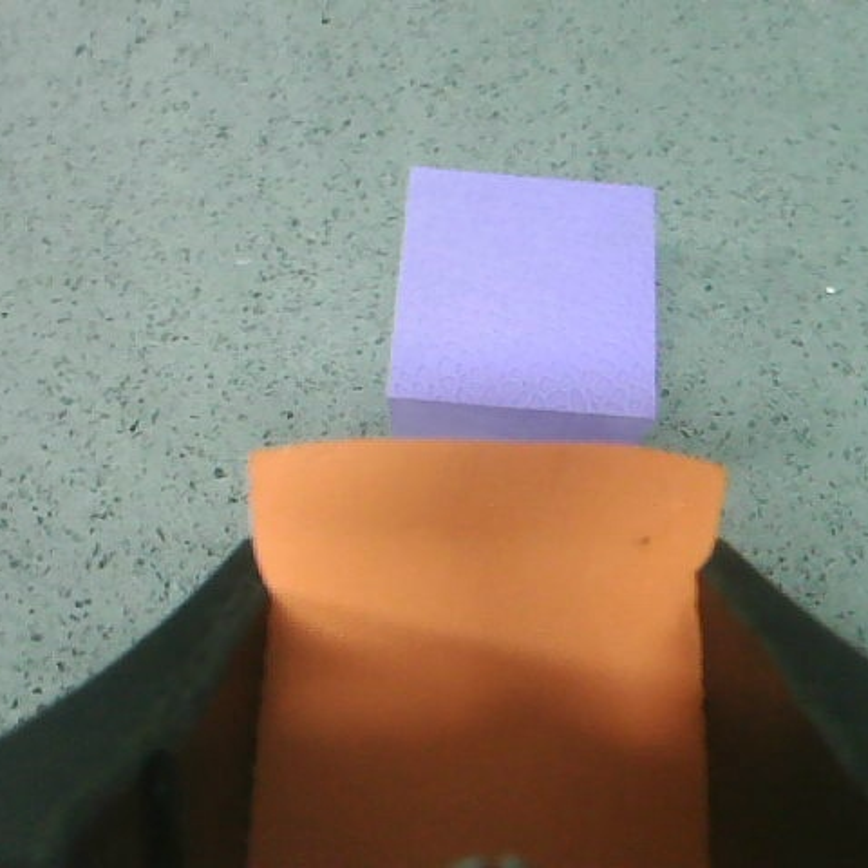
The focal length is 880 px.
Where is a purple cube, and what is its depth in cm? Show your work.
Pixel: (525, 308)
Edges: (397, 302), (656, 309)
Span in the image = √((656 − 397)² + (309 − 302)²) = 259 px
Real span ≈ 6.0 cm
Depth = focal length × real span / span in the image = 880 × 6.0 / 259 = 20.4 cm
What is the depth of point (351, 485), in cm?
10.2
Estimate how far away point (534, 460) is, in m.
0.103
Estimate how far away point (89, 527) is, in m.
0.240
